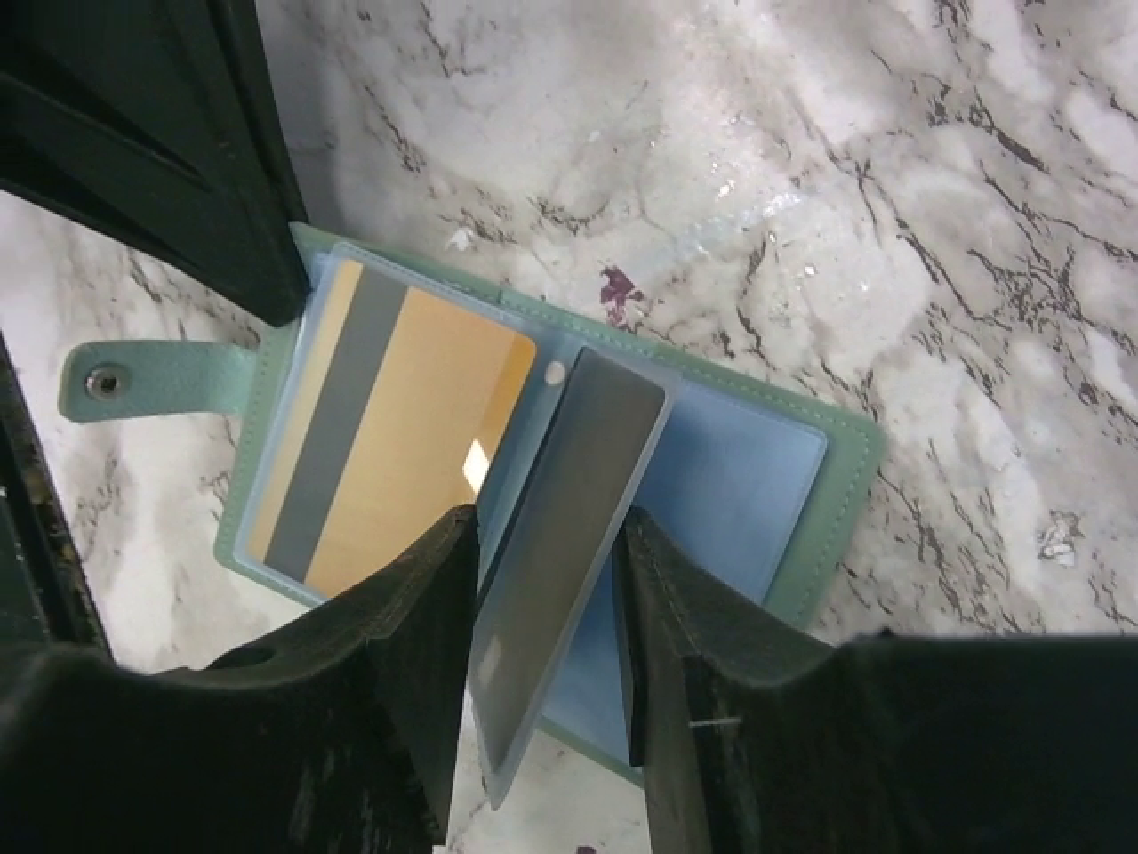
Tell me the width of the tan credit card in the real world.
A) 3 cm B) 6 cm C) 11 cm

B

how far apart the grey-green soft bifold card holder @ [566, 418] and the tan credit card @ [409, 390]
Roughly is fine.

4 cm

